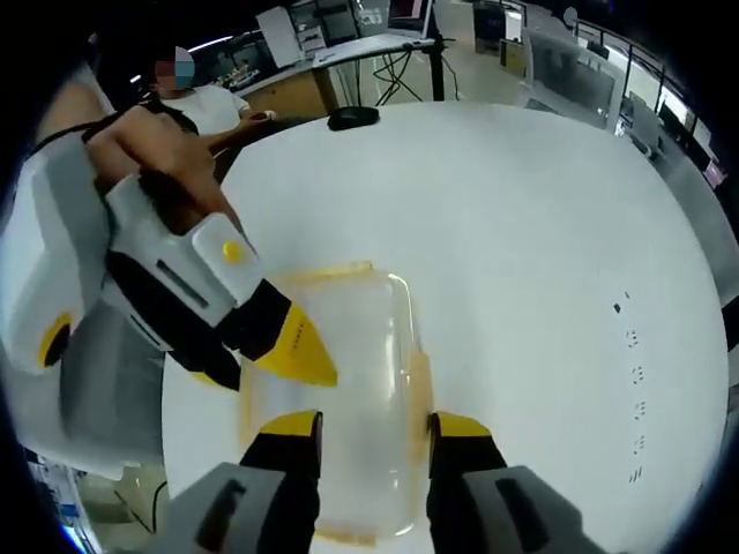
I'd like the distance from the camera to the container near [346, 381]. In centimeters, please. 20.1 cm
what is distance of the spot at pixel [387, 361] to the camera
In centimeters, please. 20.2 cm
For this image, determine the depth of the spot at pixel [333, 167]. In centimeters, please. 33.2 cm
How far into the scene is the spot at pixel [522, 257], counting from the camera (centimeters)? 21.6 cm
